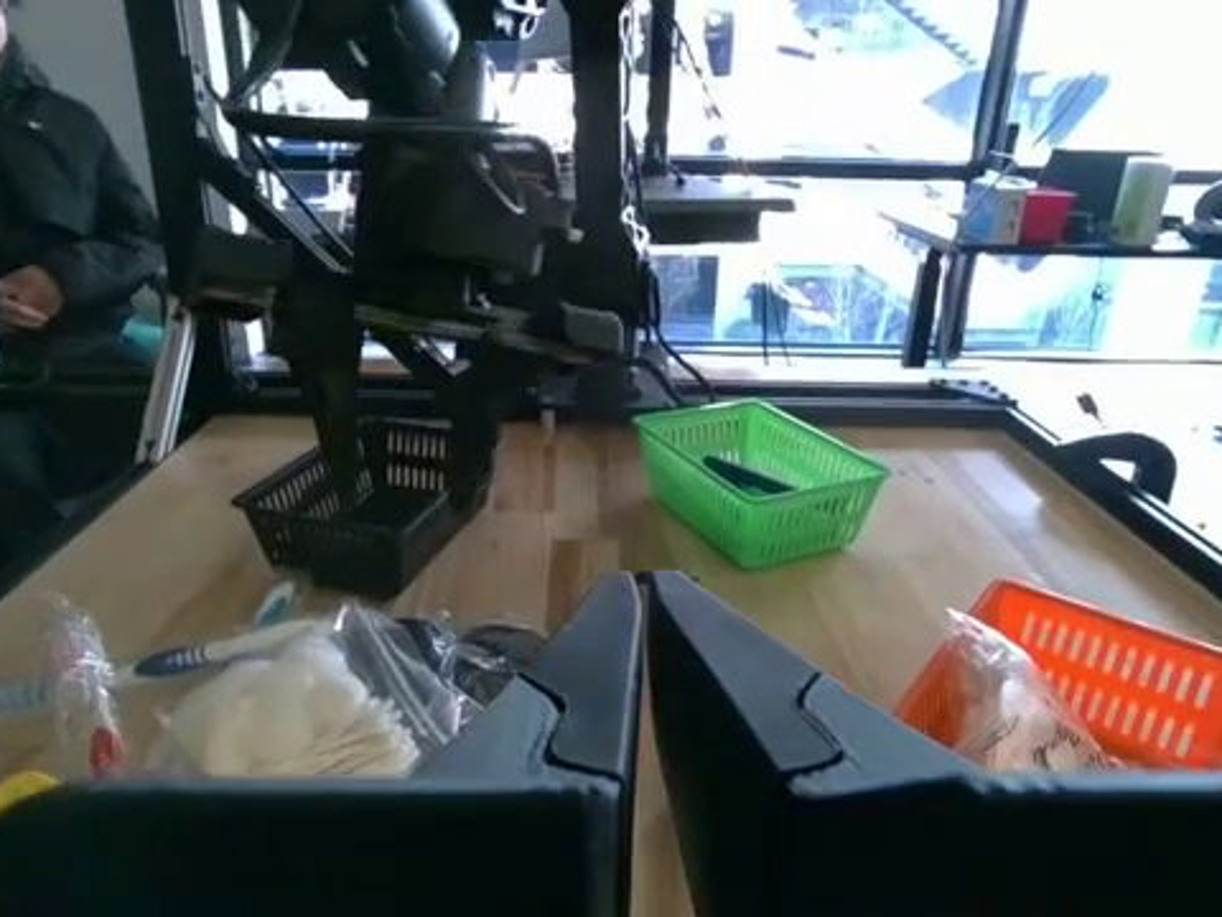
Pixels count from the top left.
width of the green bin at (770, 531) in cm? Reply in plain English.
Somewhere near 16.6 cm.
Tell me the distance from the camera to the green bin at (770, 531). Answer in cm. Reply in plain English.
Close to 50.5 cm.
